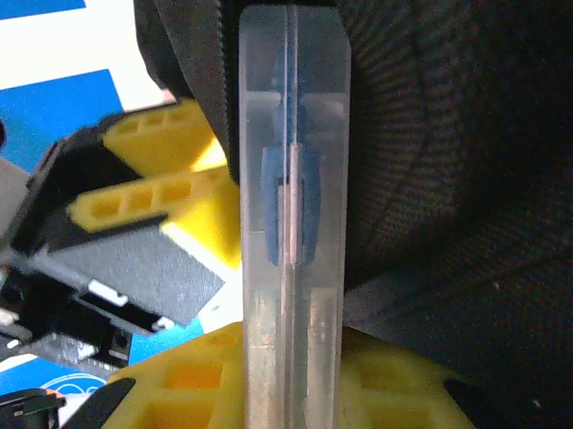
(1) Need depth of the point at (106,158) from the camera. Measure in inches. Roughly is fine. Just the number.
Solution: 6
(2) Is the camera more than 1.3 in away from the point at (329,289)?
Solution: Yes.
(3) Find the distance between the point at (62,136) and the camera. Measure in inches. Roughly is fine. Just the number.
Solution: 27
